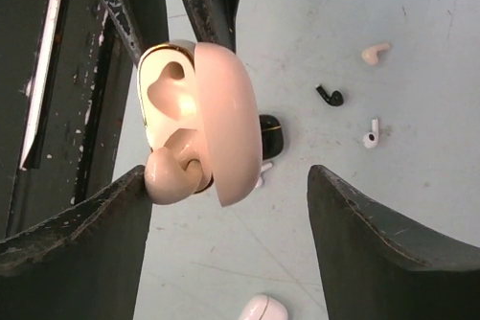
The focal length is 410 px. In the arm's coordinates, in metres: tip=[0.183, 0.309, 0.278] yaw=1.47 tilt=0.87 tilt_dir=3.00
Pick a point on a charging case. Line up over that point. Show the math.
Charging case: at (174, 61)
Where the gripper would land: (228, 173)
Error right in the picture ≈ -0.018 m
Error up in the picture ≈ 0.038 m
Picture right, in the arm's axes = (cos(yaw), sin(yaw)) = (cos(1.47), sin(1.47)) = (0.101, 0.995)
Picture up, in the arm's axes = (-sin(yaw), cos(yaw)) = (-0.995, 0.101)
Move = error right × picture right + error up × picture up = -0.018 × (0.101, 0.995) + 0.038 × (-0.995, 0.101) = (-0.040, -0.014) m
Goal = tip + move = (0.183, 0.309) + (-0.040, -0.014) = (0.143, 0.295) m
Length of the move = √((-0.040)² + (-0.014)²) = 0.042 m
Lined up before moving (within 0.02 m)? 0.042 ≥ 0.02, so no
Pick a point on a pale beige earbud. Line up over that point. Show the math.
Pale beige earbud: at (372, 52)
Where the gripper would land: (228, 173)
Error right in the picture ≈ 0.152 m
Error up in the picture ≈ 0.085 m
Picture right, in the arm's axes = (cos(yaw), sin(yaw)) = (cos(1.47), sin(1.47)) = (0.101, 0.995)
Picture up, in the arm's axes = (-sin(yaw), cos(yaw)) = (-0.995, 0.101)
Move = error right × picture right + error up × picture up = 0.152 × (0.101, 0.995) + 0.085 × (-0.995, 0.101) = (-0.069, 0.160) m
Goal = tip + move = (0.183, 0.309) + (-0.069, 0.160) = (0.114, 0.469) m
Length of the move = √((-0.069)² + 0.160²) = 0.174 m
Lined up before moving (within 0.02 m)? 0.174 ≥ 0.02, so no
